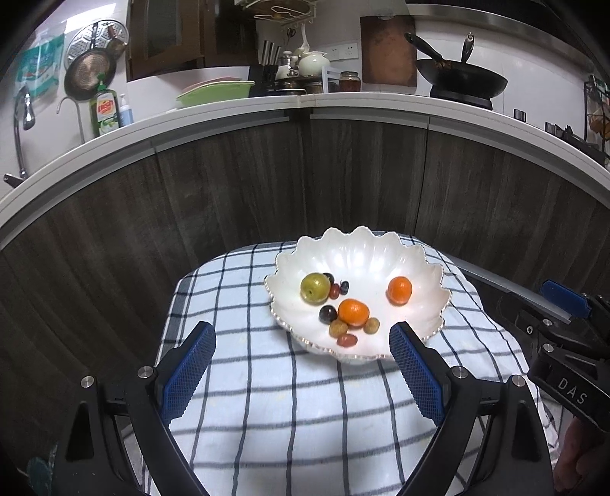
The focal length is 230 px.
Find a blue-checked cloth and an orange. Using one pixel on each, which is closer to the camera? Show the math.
Blue-checked cloth: at (276, 419), depth ≈ 23.9 cm
Orange: at (354, 312), depth ≈ 32.3 cm
Depths: 23.9 < 32.3
Answer: blue-checked cloth
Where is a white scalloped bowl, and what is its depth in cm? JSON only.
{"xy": [365, 259], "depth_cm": 44.4}
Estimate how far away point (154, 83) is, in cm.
61.7
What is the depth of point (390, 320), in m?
0.344
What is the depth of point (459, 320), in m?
0.319
